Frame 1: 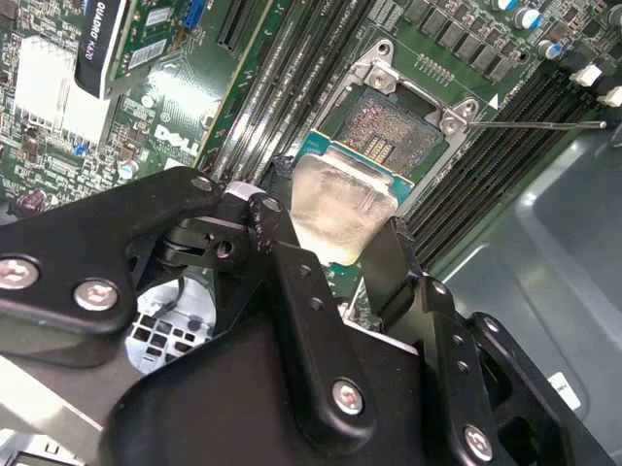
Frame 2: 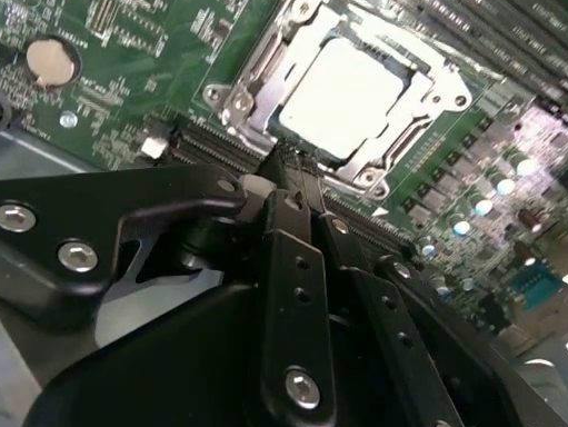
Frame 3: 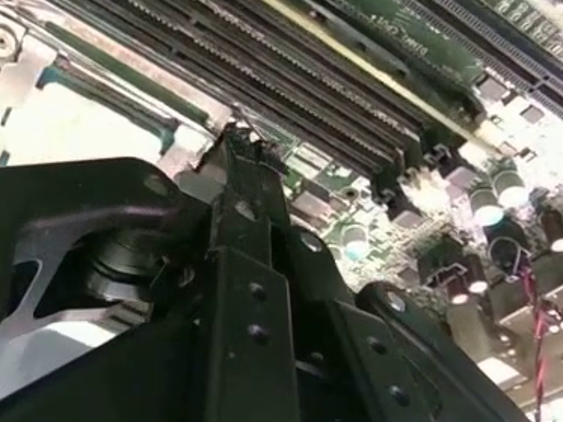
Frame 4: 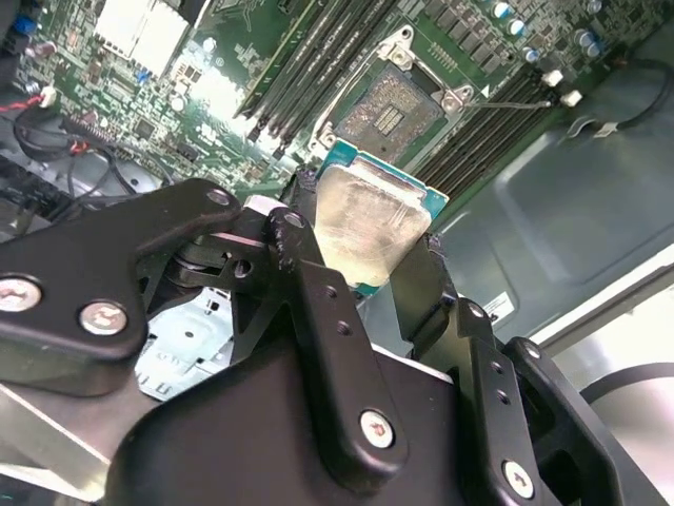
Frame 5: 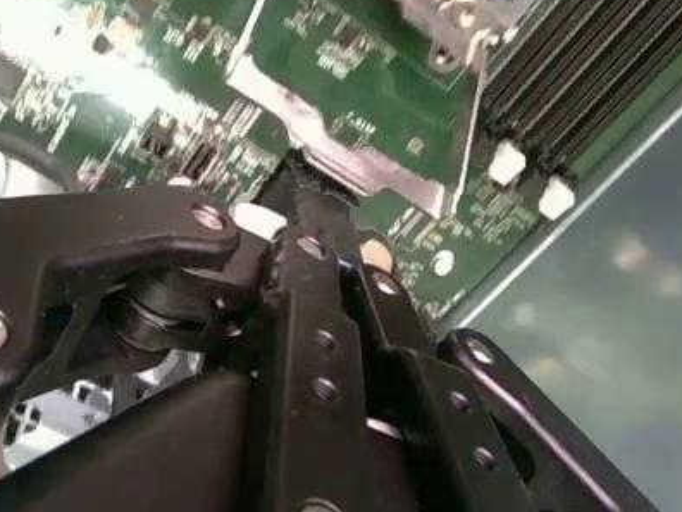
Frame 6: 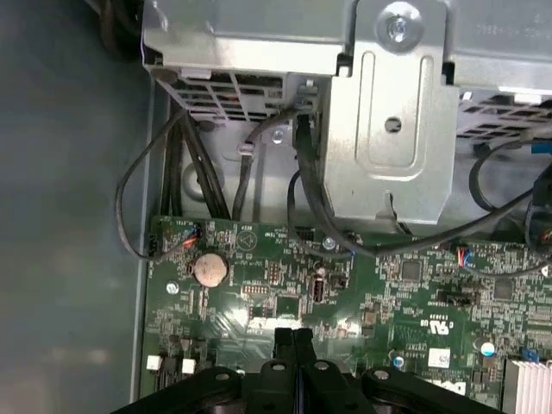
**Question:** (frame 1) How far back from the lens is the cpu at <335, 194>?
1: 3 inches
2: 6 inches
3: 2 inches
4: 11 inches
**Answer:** 2

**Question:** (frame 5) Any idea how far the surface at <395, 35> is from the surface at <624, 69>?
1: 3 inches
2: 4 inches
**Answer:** 1

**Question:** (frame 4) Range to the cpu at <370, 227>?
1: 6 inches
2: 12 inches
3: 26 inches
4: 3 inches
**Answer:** 1

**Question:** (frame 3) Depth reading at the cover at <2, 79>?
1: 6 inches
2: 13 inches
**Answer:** 1

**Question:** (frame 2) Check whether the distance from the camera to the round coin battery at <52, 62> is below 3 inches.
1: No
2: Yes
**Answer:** 1

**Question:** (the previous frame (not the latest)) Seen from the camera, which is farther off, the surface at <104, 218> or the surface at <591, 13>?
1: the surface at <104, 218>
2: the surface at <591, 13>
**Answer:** 2

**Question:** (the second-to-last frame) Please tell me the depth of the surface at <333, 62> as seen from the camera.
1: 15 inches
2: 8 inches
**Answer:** 2

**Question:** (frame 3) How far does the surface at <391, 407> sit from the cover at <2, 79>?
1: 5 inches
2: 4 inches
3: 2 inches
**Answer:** 1

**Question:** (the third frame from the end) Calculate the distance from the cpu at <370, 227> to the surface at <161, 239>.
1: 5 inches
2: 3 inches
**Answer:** 2

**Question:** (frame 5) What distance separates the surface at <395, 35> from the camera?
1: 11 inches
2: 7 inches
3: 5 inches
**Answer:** 2

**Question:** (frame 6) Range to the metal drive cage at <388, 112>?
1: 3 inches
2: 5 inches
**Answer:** 2

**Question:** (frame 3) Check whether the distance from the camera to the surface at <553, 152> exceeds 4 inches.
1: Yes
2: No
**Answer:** 1

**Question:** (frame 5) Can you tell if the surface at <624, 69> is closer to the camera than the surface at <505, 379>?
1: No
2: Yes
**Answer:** 1

